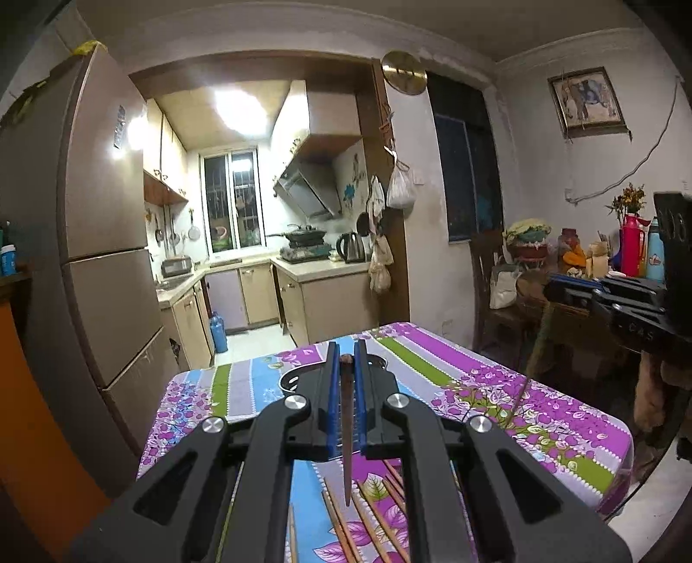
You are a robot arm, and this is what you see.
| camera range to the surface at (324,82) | 55.1 inches. |
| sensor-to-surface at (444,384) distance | 19.6 inches. |
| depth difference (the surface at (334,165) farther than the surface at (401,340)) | 56.3 inches. |
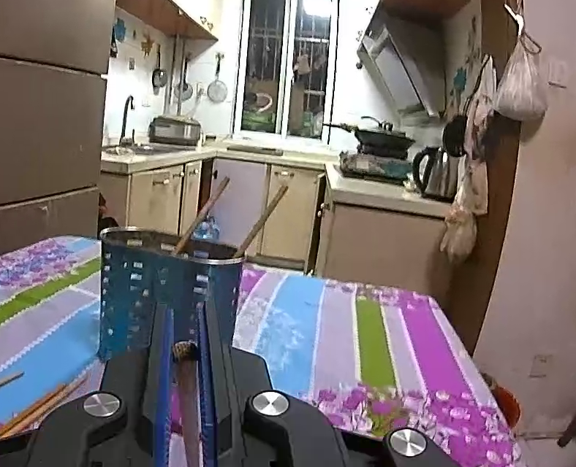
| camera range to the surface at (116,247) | 16.3 inches. |
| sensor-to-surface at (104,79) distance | 48.6 inches. |
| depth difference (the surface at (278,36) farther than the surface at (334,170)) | 36.9 inches. |
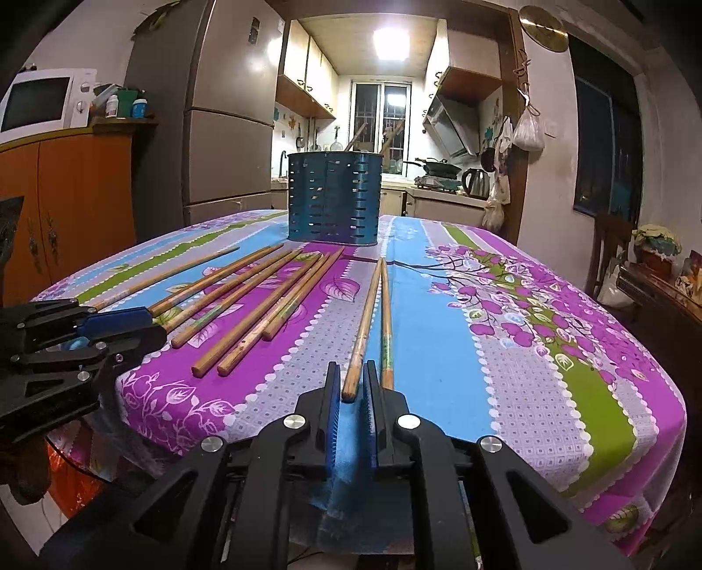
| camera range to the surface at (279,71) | 55.9 inches. |
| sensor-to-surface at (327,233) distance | 15.8 inches. |
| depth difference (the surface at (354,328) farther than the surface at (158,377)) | 2.6 inches. |
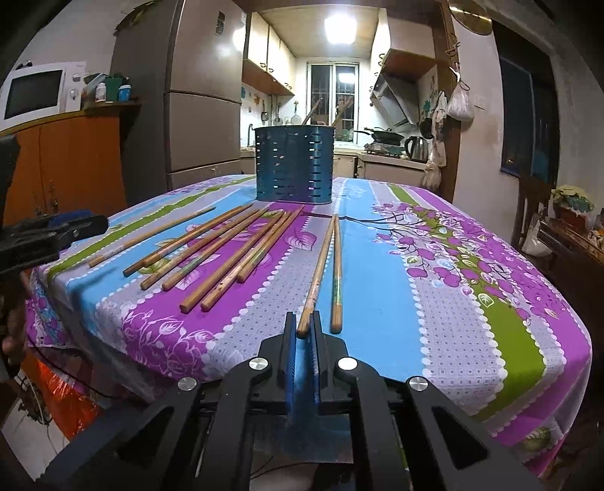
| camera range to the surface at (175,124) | 28.6 inches. |
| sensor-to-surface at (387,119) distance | 106.8 inches. |
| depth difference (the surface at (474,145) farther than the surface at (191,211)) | 25.1 inches. |
